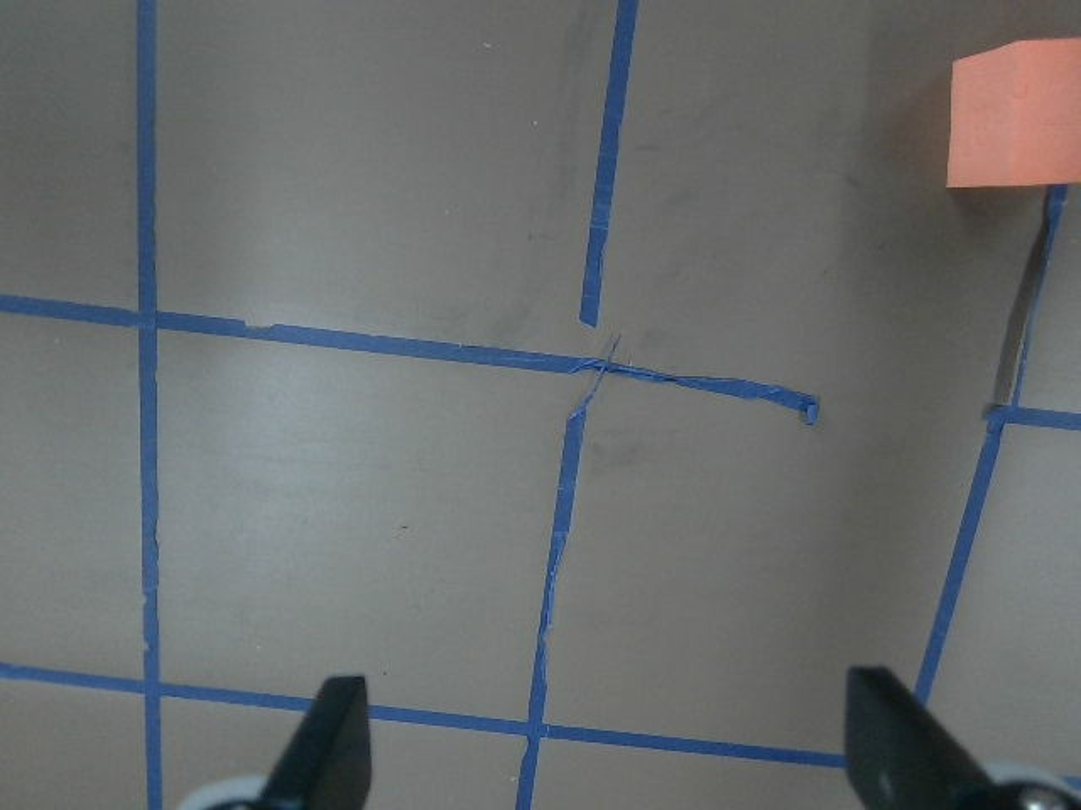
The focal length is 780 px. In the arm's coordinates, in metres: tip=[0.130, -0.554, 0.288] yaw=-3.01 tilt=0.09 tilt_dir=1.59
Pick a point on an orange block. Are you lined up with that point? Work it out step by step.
Orange block: pixel (1015, 97)
Going straight down, the gripper lands at: (574, 410)
Error right in the picture ≈ 0.201 m
Error up in the picture ≈ 0.154 m
Picture right, in the arm's axes = (cos(yaw), sin(yaw)) = (cos(-3.01), sin(-3.01)) = (-0.991, -0.131)
Picture up, in the arm's axes = (-sin(yaw), cos(yaw)) = (0.131, -0.991)
Move = error right × picture right + error up × picture up = 0.201 × (-0.991, -0.131) + 0.154 × (0.131, -0.991) = (-0.179, -0.179) m
Goal = tip + move = (0.130, -0.554) + (-0.179, -0.179) = (-0.049, -0.733) m
Distance to move = √((-0.179)² + (-0.179)²) = 0.253 m
Lined up (within 0.02 m)? 0.253 ≥ 0.02, so no
